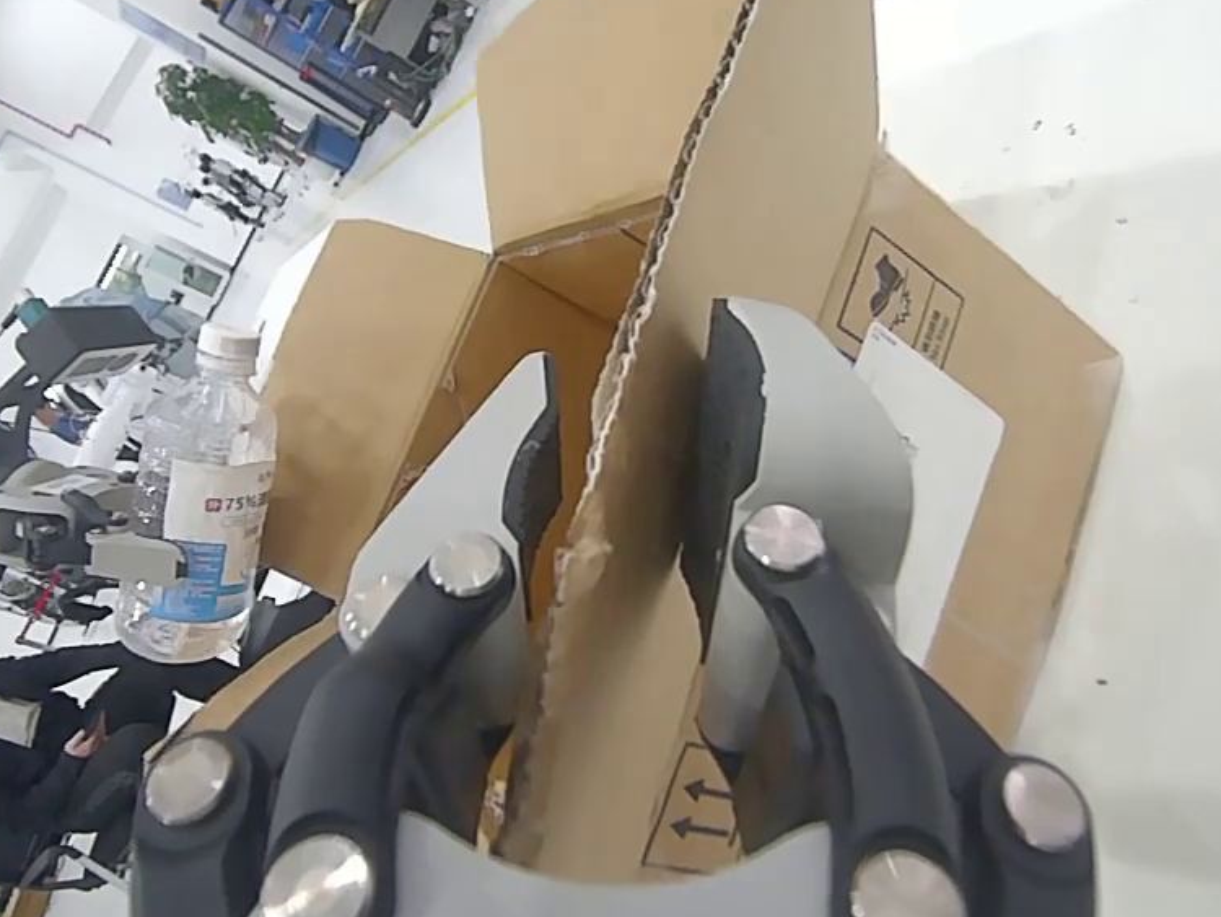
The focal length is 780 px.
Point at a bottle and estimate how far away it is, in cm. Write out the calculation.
Pixel: (207, 437)
Opposite edges: (179, 662), (223, 328)
Span in the image = sqrt((223 - 179)^2 + (662 - 328)^2) = 337 px
Physical span: about 17.5 cm
Depth = focal length * physical span / span in the image = 780 * 17.5 / 337 = 40.5 cm
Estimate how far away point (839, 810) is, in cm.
6.2
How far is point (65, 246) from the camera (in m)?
5.916
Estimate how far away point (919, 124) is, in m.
0.457
